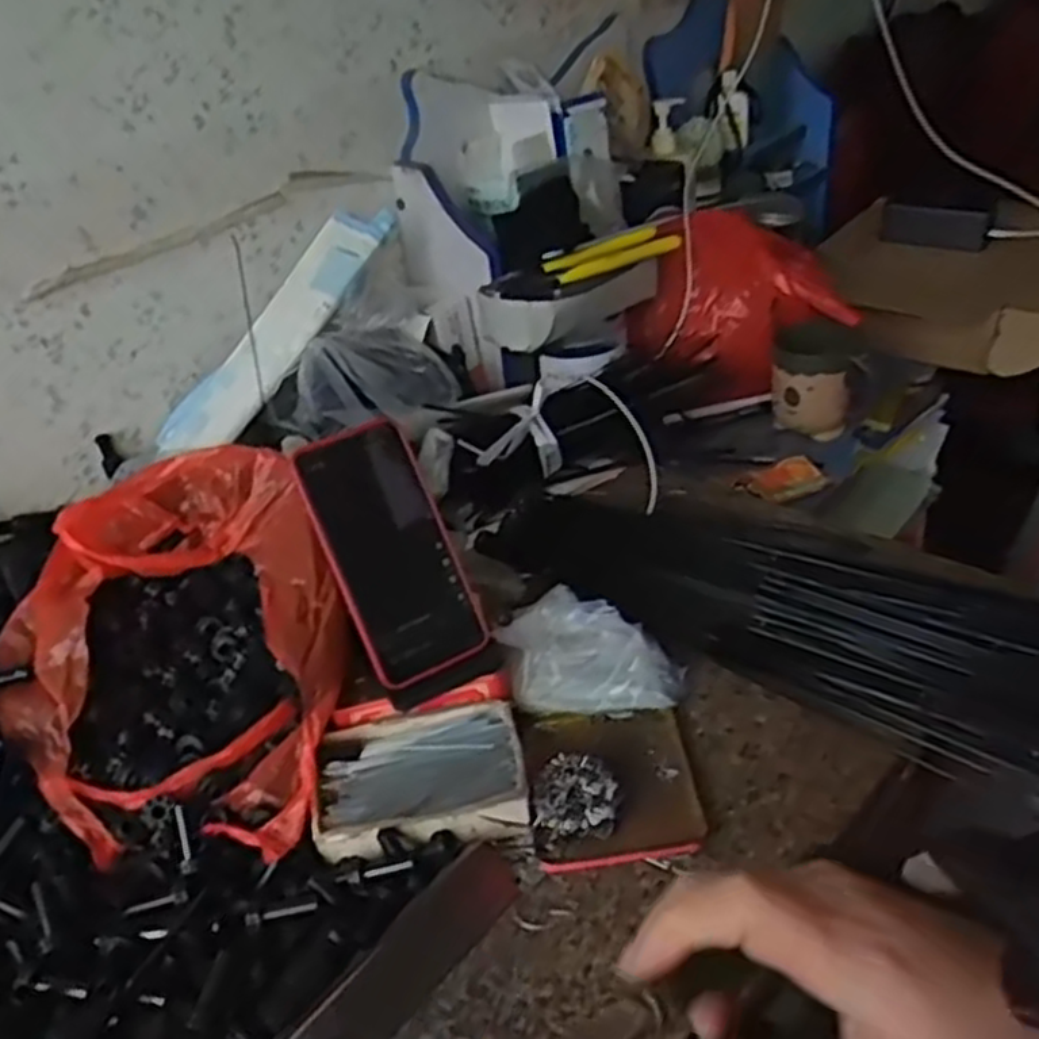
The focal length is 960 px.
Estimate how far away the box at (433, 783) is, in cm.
58.8
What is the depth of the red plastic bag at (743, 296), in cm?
102.6
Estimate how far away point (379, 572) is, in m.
0.61
